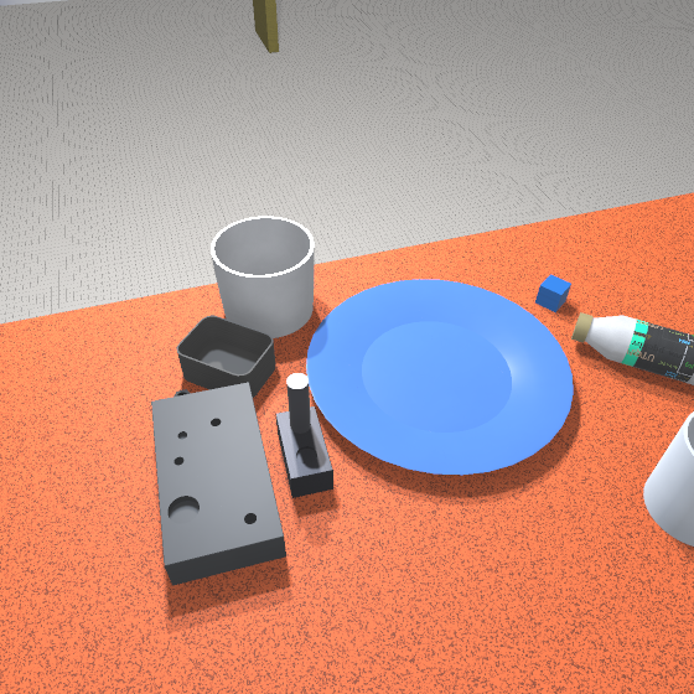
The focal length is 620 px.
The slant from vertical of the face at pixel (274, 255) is 3 degrees.
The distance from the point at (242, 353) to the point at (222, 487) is 0.187 m.
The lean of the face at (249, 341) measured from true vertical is 0 degrees.
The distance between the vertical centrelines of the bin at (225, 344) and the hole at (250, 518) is 0.195 m.
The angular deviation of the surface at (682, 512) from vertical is 0 degrees.
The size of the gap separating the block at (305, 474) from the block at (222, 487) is 0.016 m.
